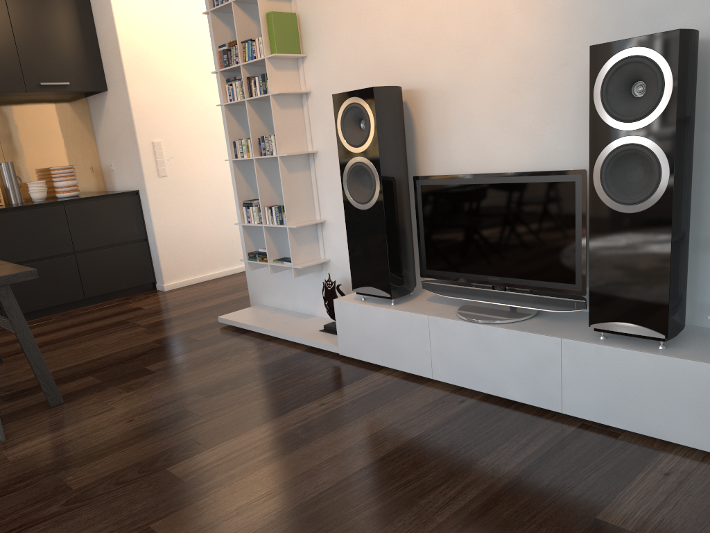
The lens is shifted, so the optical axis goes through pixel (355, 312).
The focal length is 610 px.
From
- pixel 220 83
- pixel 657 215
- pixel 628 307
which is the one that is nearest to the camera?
pixel 657 215

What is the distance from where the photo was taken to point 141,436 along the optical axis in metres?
2.60

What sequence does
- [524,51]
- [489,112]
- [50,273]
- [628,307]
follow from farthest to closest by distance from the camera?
[50,273], [489,112], [524,51], [628,307]

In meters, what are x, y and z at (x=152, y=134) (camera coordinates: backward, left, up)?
(-5.18, 1.71, 1.51)

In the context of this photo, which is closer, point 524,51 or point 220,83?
point 524,51

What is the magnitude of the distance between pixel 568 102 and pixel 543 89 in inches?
4.9

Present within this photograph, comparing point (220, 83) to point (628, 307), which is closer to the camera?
point (628, 307)

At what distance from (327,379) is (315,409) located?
35 cm

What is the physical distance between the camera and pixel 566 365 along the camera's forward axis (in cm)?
230

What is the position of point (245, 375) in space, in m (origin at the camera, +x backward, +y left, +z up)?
(-3.18, 0.57, -0.33)

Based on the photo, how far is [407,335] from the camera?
2875mm

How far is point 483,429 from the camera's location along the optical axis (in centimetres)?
236

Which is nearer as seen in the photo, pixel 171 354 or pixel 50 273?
pixel 171 354

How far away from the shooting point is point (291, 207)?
11.6 ft

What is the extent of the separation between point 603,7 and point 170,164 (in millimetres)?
3995

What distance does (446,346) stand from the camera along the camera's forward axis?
2.72 metres

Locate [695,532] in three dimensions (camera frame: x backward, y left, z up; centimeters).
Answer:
(-167, -92, -60)

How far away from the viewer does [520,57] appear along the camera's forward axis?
250 cm

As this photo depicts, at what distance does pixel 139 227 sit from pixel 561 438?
4257mm

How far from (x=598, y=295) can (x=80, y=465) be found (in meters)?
2.06

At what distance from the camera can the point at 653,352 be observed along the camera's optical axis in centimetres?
206

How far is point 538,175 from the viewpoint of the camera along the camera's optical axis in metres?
2.36

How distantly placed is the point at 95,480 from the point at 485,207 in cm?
187
